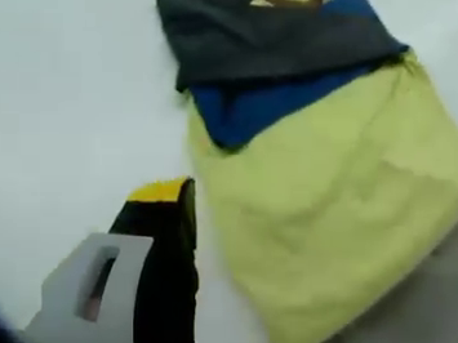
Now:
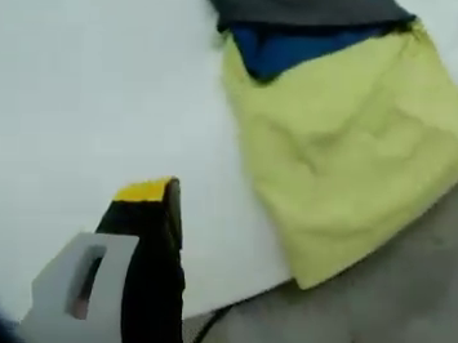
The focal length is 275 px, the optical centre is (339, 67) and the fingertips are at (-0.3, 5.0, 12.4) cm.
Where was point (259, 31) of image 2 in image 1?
[225, 89]
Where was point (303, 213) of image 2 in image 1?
[282, 295]
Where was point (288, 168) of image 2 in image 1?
[263, 249]
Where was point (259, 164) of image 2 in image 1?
[232, 248]
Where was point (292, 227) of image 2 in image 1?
[270, 309]
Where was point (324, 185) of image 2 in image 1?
[304, 262]
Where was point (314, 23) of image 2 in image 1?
[290, 71]
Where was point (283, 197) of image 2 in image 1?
[259, 282]
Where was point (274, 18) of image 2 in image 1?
[241, 71]
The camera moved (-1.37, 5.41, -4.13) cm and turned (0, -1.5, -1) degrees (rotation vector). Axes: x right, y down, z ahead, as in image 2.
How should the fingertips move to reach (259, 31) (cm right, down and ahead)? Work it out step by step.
In image 1: (225, 89)
Lens distortion: small
Without the rotation = (225, 89) rotated by (0, 1.5, 1) degrees = (233, 87)
Shift in y = 87 − 31 = 56 px
Pixels from centre = 87 − 67 = 20 px
Depth = (focal length × move down − pixels from centre × move ahead) / shift = (275 × 5.41 − 20 × (-4.13)) / 56 = (1487.75 − (-82.6)) / 56 = 1570.35 / 56 = 28.0 cm
Right of the camera ≈ -8.4 cm
Down from the camera ≈ -3.8 cm
Offset = (right, down, depth) − fingertips = (-8.4, -3.8, 28.0) − (-0.3, 5.0, 12.4) = (-8.1, -8.8, 15.6) cm
Would the fingertips close on that exact spot? no
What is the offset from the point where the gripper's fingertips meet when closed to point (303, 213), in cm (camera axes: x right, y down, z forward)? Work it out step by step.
In image 1: (282, 295)
Lens distortion: too large to triangulate
Estimated depth ≈ 19.1 cm
Right of the camera ≈ -2.8 cm
Down from the camera ≈ 11.4 cm
Offset = (right, down, depth) − fingertips = (-2.8, 11.4, 19.1) − (-0.3, 5.0, 12.4) = (-2.5, 6.4, 6.7) cm
Would the fingertips close on that exact spot? no
